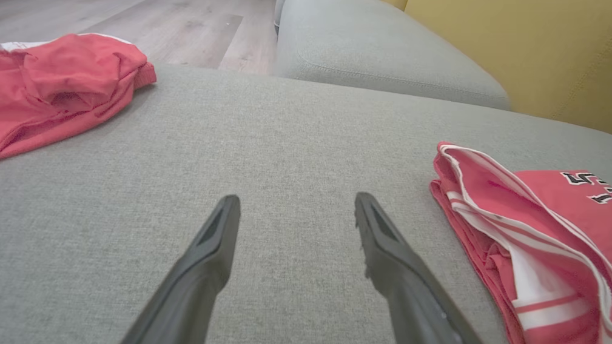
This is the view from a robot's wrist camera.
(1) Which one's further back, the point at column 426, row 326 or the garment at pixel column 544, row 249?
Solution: the garment at pixel column 544, row 249
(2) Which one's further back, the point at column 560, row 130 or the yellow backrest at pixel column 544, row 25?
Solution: the yellow backrest at pixel column 544, row 25
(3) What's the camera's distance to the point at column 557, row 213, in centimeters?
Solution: 22.6 cm
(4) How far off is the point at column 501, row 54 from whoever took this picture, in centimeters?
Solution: 83.5 cm
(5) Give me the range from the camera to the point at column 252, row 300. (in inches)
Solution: 6.8 in
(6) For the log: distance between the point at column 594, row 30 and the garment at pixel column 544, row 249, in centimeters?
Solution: 70.0 cm
